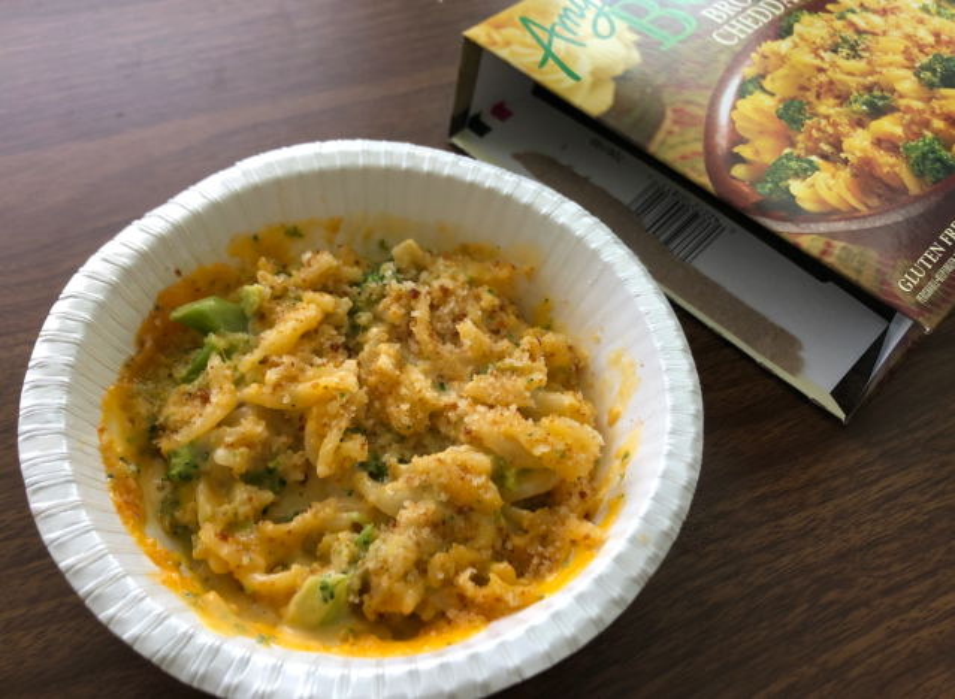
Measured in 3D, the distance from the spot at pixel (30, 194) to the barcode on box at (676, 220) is 180mm.
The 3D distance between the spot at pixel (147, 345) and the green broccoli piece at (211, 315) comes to 16mm.
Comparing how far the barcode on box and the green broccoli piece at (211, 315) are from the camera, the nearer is the green broccoli piece.
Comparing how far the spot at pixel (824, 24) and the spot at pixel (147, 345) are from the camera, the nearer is the spot at pixel (147, 345).
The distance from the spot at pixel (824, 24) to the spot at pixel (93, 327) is 203mm.
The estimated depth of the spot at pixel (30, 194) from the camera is 245mm.
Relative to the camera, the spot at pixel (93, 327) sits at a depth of 188mm.
